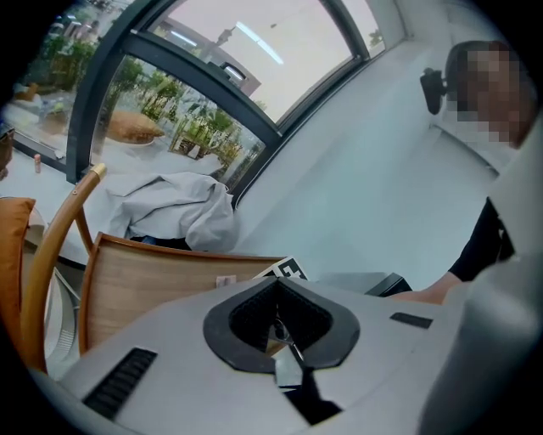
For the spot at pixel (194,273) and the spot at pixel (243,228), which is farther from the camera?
It's the spot at pixel (243,228).
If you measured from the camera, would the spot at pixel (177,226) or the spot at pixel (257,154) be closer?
That's the spot at pixel (177,226).
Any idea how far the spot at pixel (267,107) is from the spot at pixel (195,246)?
0.712 m
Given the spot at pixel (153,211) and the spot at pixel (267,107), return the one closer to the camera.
The spot at pixel (153,211), I think.
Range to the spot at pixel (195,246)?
About 0.454 m from the camera.
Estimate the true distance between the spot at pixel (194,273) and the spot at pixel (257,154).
Best guess: 0.679 m.
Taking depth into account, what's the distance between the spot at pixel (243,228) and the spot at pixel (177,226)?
Just about 0.309 m.
